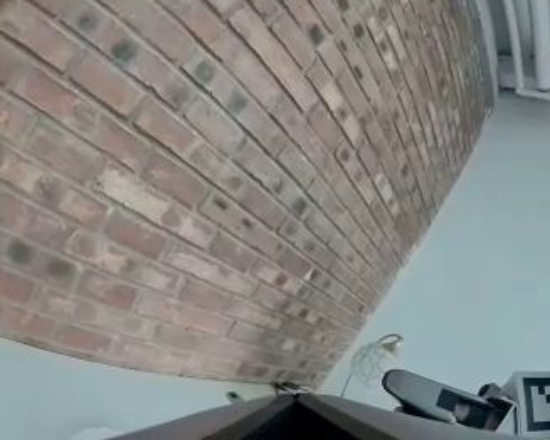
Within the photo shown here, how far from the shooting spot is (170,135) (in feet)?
1.359

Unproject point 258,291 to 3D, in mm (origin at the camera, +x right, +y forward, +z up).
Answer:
(-44, 615, -177)

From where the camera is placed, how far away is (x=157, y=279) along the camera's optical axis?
1.524 feet

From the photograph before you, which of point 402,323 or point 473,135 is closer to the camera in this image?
point 402,323

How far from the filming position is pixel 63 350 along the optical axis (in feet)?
1.234

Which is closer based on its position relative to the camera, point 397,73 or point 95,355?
point 95,355

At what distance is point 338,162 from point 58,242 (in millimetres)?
611

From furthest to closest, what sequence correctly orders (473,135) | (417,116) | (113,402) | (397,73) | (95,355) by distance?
(473,135), (417,116), (397,73), (95,355), (113,402)

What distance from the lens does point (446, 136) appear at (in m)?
0.917

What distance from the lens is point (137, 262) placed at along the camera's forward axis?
0.435 meters

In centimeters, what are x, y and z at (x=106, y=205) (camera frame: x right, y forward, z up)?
(-27.5, 38.6, 3.2)

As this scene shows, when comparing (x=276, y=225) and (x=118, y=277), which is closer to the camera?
(x=118, y=277)

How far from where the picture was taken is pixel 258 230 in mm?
566

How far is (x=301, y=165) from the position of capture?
578 mm

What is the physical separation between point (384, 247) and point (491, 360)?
0.639 metres

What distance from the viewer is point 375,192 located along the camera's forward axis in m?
0.757

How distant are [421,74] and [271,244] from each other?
2.377ft

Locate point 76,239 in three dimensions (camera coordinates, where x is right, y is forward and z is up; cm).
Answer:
(-32.7, 36.7, -1.9)

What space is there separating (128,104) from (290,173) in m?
0.338

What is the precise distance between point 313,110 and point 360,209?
329 millimetres

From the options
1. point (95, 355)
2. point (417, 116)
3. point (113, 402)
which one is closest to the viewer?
point (113, 402)

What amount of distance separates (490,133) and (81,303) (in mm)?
1800

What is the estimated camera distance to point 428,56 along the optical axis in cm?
71.2
